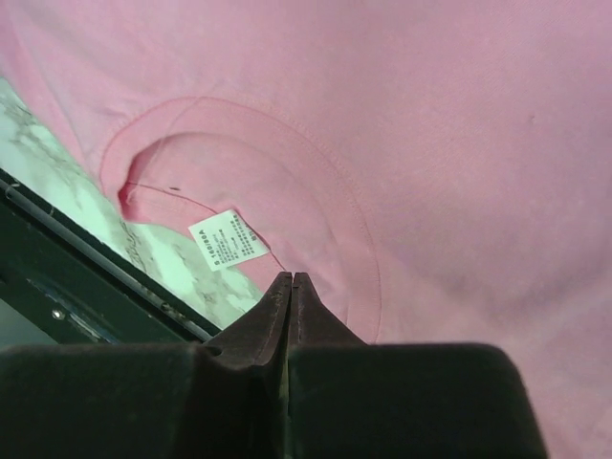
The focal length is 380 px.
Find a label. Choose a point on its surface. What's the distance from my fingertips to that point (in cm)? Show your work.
Where the fingertips would meet: pixel (293, 281), depth: about 14.9 cm
Label: pixel (228, 239), depth: about 21.5 cm
Ahead = object depth - fingertip depth = 21.5 - 14.9 = 6.6 cm
Right of the fingertips: about -4.0 cm
Down from the fingertips: about -1.5 cm
Total distance = sqrt(ahead^2 + right^2 + down^2) = sqrt(6.6^2 + (-4.0)^2 + (-1.5)^2) = 7.9 cm
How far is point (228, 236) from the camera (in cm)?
21.5
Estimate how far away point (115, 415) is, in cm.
3.0
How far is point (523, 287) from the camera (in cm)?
16.1
